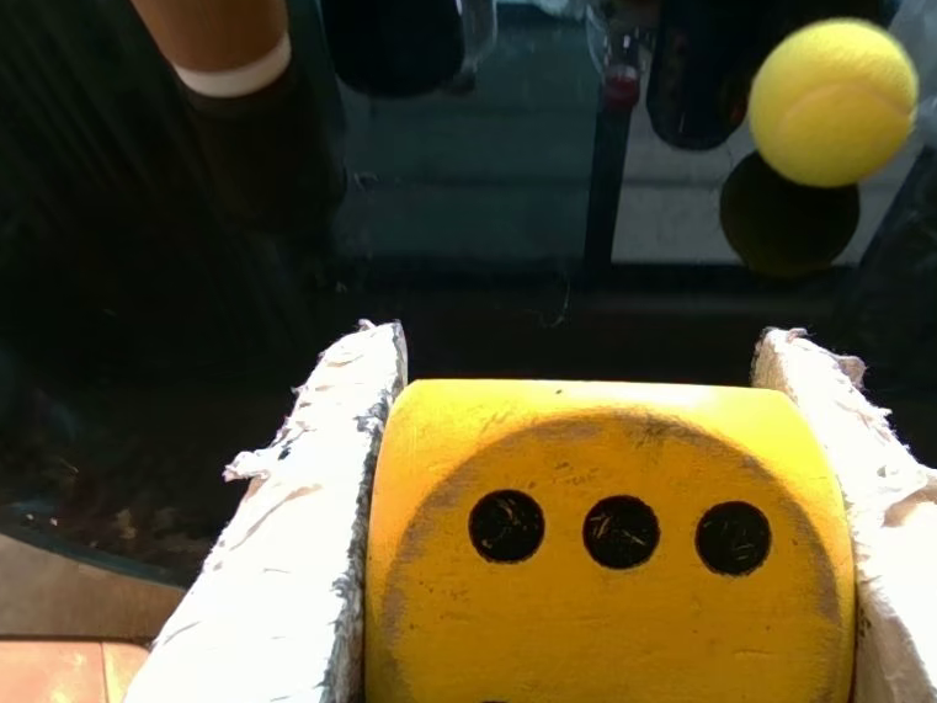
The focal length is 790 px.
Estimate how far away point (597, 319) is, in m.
0.32
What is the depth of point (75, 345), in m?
0.32
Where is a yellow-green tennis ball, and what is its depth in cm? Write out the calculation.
Position in the image: (832, 100)
Edges: (832, 20), (832, 186)
Span in the image = 186 - 20 = 166 px
True span: about 6.5 cm
Depth = focal length * true span / span in the image = 790 * 6.5 / 166 = 30.9 cm
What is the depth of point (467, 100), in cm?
38.7
